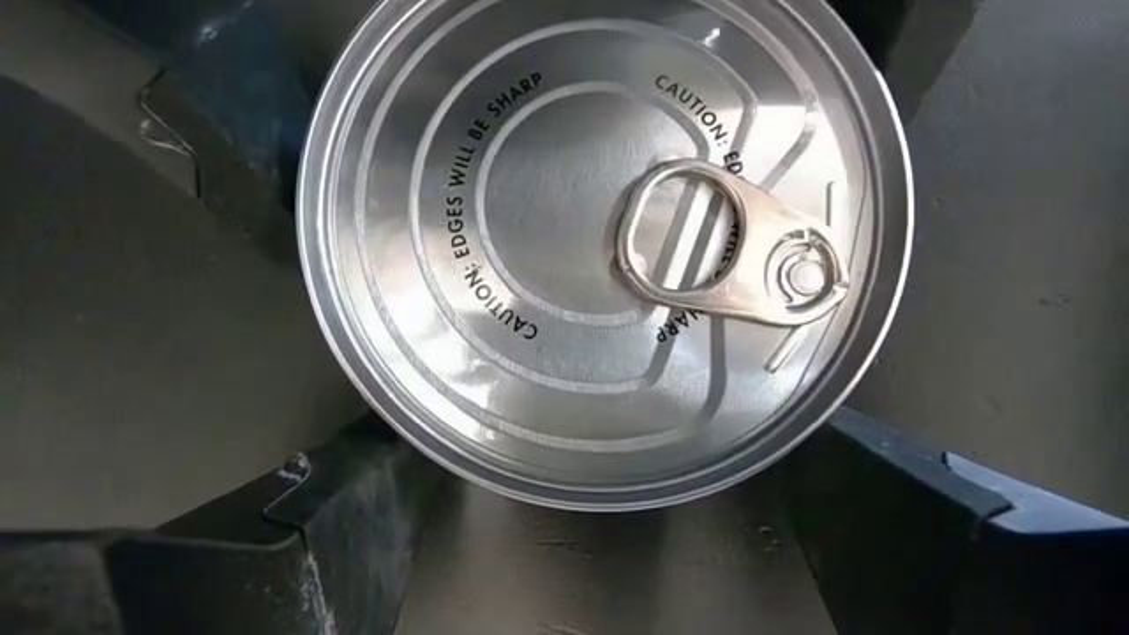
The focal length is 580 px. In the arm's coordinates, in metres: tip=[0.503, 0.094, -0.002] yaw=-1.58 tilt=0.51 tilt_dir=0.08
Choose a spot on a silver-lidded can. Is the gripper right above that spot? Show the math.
Silver-lidded can: pixel (551, 337)
Where the gripper would land: (619, 413)
Offset right in the picture ≈ -0.011 m
Offset up in the picture ≈ 0.011 m
Picture right, in the arm's axes = (cos(yaw), sin(yaw)) = (cos(-1.58), sin(-1.58)) = (-0.009, -1.000)
Picture up, in the arm's axes = (-sin(yaw), cos(yaw)) = (1.000, -0.009)
Move = offset right × picture right + offset up × picture up = -0.011 × (-0.009, -1.000) + 0.011 × (1.000, -0.009) = (0.011, 0.011) m
Goal = tip + move = (0.503, 0.094) + (0.011, 0.011) = (0.514, 0.105) m
Length of the move = √(0.011² + 0.011²) = 0.016 m
Lined up (within 0.02 m)? 0.016 < 0.02, so yes
